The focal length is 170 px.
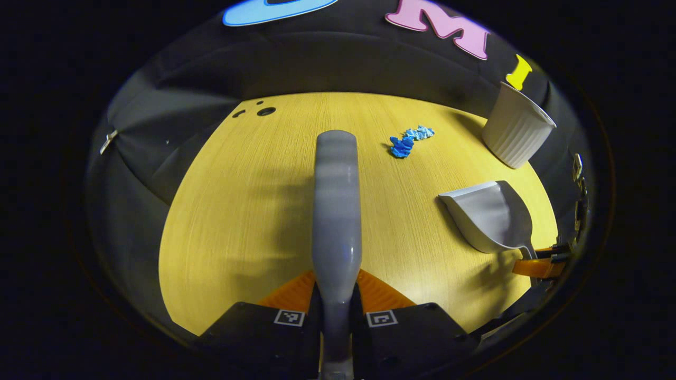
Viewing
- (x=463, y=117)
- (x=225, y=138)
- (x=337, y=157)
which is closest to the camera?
(x=337, y=157)

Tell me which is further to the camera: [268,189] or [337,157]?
[268,189]

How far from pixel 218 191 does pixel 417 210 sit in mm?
325

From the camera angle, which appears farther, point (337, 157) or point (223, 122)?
point (223, 122)

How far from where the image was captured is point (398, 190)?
25.1 cm

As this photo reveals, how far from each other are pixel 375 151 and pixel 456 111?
491 mm

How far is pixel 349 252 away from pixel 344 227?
1.8cm

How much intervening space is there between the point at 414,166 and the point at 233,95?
0.573 m

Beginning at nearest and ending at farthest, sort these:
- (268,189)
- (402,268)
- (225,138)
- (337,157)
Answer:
(337,157)
(402,268)
(268,189)
(225,138)

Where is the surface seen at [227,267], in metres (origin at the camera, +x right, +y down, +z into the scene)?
(-0.148, 0.114, 0.173)

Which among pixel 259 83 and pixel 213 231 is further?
pixel 259 83

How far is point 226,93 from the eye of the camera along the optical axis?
1.178 ft

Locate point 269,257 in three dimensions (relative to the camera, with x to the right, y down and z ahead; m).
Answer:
(-0.085, 0.092, 0.187)

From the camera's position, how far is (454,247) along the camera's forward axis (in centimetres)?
19.7

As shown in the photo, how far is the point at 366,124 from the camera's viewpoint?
344mm

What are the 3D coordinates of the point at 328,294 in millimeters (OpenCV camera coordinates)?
(-6, 76, 93)

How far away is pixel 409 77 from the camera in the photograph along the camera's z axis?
0.361m

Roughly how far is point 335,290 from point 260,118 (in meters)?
0.438

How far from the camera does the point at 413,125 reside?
0.354 m

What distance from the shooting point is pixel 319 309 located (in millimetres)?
81

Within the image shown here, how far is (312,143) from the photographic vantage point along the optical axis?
0.989ft

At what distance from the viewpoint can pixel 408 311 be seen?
2.50 inches

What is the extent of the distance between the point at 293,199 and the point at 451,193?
0.845ft
